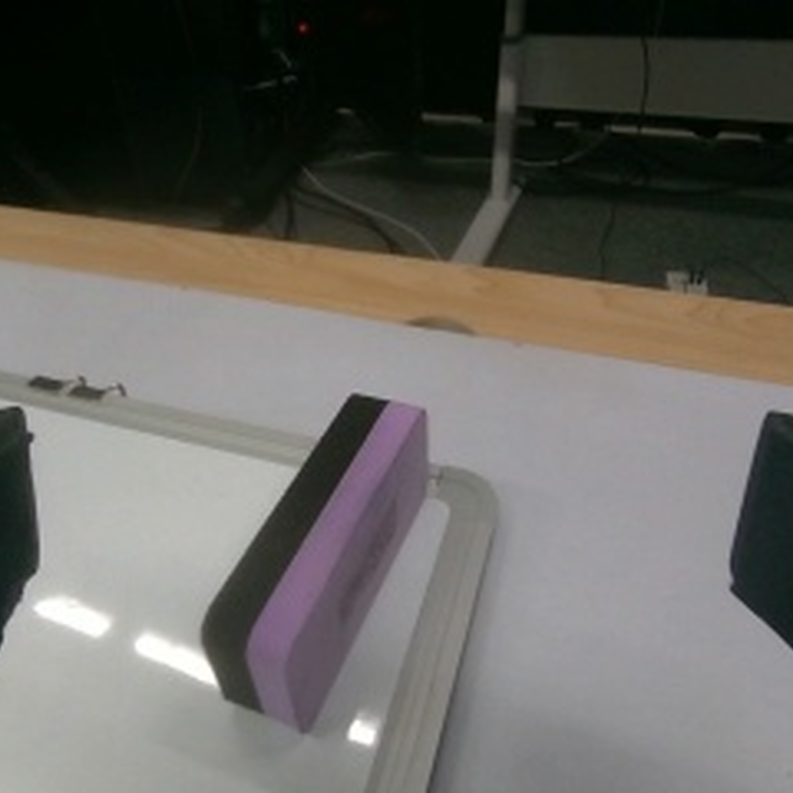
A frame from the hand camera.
At its longest, the eraser measures roughly 11 cm.
The z-distance from the camera to the eraser is 21 cm.
